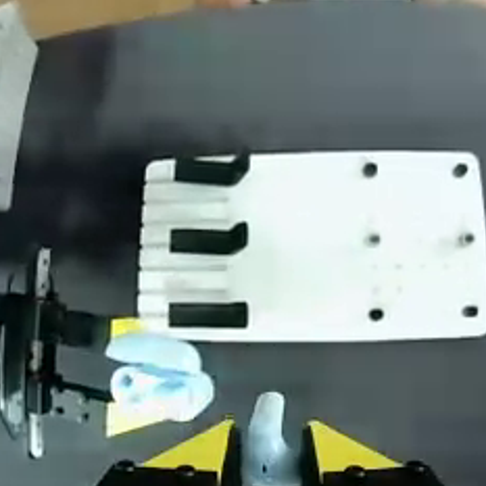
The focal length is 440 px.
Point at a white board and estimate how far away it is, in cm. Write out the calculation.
Location: (363, 251)
Edges: (314, 153), (314, 341)
Apparent size = 341 - 153 = 188 px
Physical size ~ 15.8 cm
Depth = focal length * physical size / apparent size = 440 * 15.8 / 188 = 37.0 cm
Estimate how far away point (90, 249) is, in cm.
38.7
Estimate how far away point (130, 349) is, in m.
0.204
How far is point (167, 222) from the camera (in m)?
0.374
